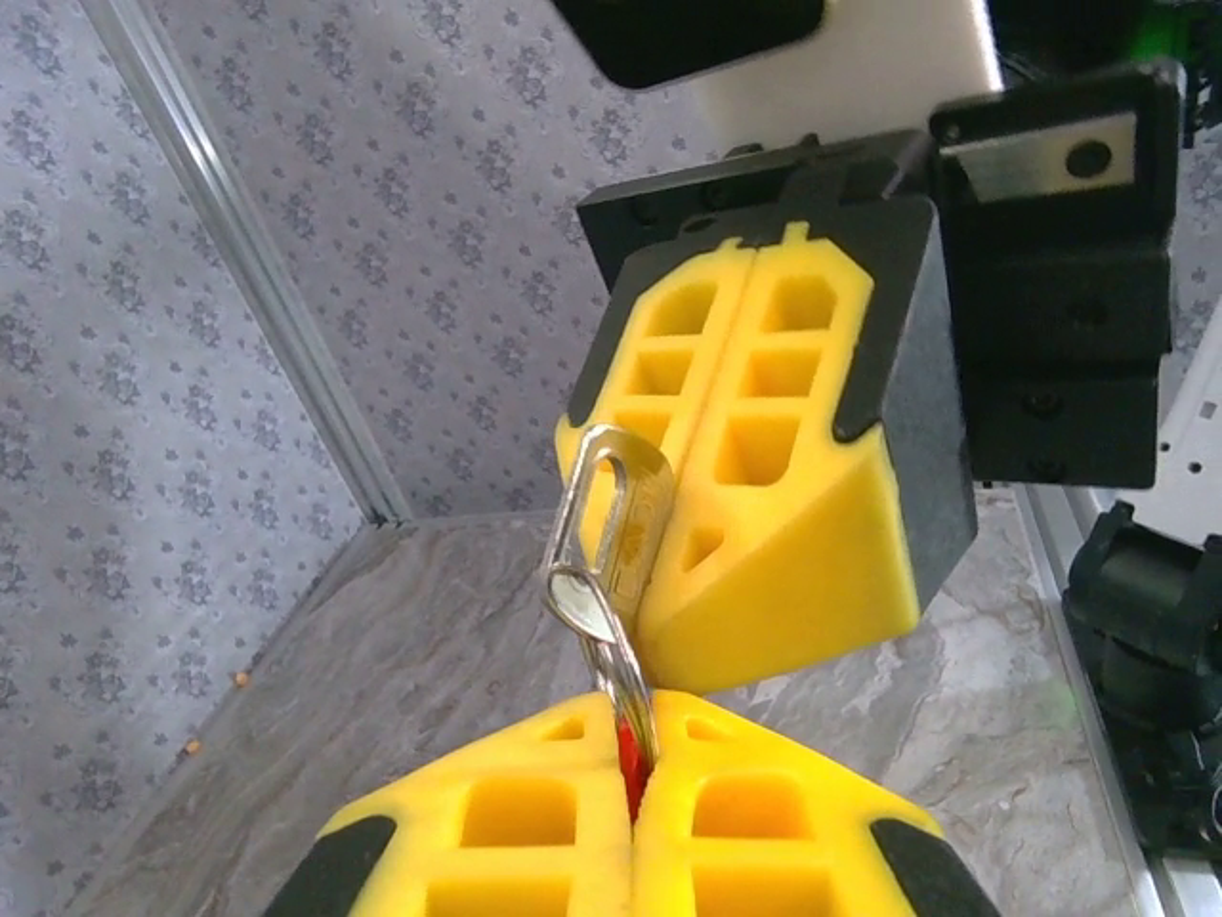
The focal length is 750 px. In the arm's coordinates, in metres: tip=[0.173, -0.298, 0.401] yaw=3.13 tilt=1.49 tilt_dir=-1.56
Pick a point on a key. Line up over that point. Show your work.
Key: pixel (625, 501)
Where the gripper would land: (630, 741)
Offset right in the picture ≈ 0.006 m
Offset up in the picture ≈ 0.019 m
Picture right, in the arm's axes = (cos(yaw), sin(yaw)) = (cos(3.13), sin(3.13)) = (-1.000, 0.012)
Picture up, in the arm's axes = (-sin(yaw), cos(yaw)) = (-0.012, -1.000)
Move = offset right × picture right + offset up × picture up = 0.006 × (-1.000, 0.012) + 0.019 × (-0.012, -1.000) = (-0.006, -0.019) m
New position = tip + move = (0.173, -0.298) + (-0.006, -0.019) = (0.167, -0.317) m
Distance to move = √((-0.006)² + (-0.019)²) = 0.01992 m
Lined up before moving (within 0.02 m)? 0.01992 < 0.02, so yes
